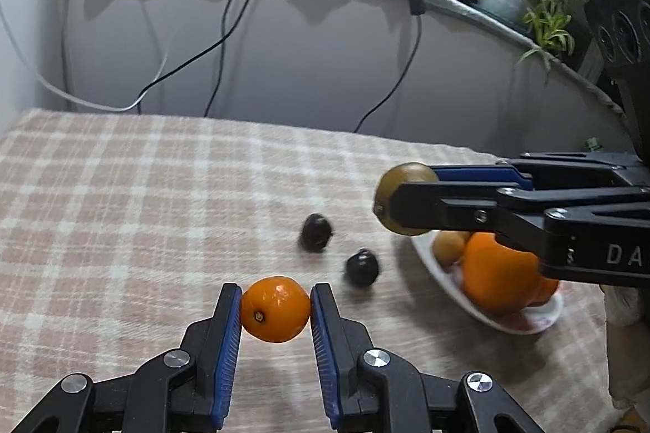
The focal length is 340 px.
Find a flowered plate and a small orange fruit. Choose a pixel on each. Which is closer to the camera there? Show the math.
Flowered plate: pixel (445, 282), depth ≈ 20.3 cm
Small orange fruit: pixel (274, 309), depth ≈ 10.8 cm
Comparison: 10.8 < 20.3
Answer: small orange fruit
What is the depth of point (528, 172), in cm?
13.3
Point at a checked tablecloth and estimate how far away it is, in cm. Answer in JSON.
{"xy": [106, 226], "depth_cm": 22.0}
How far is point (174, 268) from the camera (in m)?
0.210
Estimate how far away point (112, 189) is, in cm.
24.6
